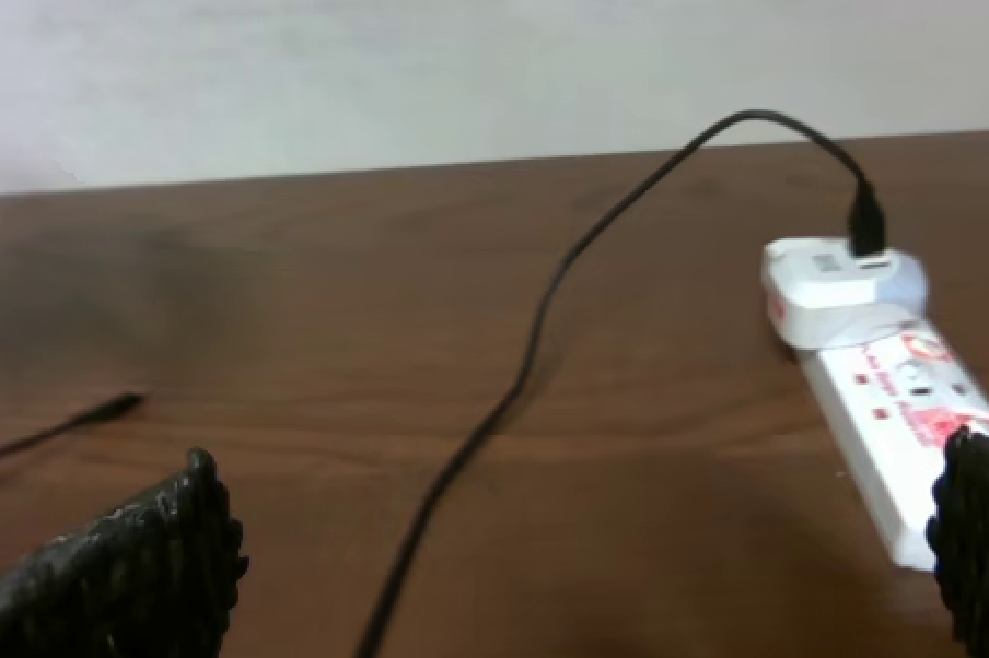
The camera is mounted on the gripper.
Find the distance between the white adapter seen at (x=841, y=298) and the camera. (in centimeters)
32.2cm from the camera.

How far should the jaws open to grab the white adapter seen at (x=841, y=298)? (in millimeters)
I'd estimate 71mm.

